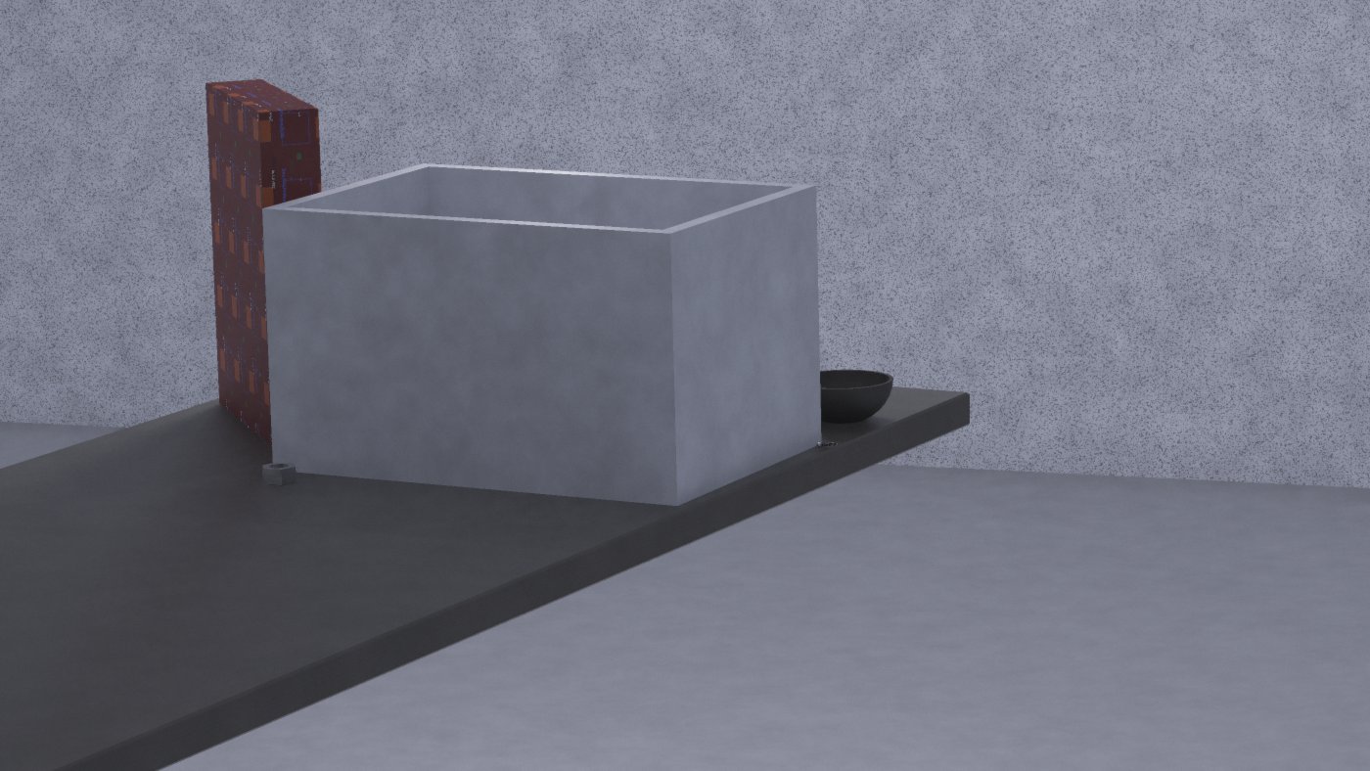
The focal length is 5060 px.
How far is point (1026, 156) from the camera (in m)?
7.401
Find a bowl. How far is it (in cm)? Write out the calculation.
Pixel: (852, 394)
Endpoints: (821, 396), (888, 396)
Size in the image = 888 - 821 = 67 px
True size ~ 5.9 cm
Depth = focal length * true size / size in the image = 5060 * 5.9 / 67 = 445.6 cm
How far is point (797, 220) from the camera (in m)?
4.185
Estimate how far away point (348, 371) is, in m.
4.152
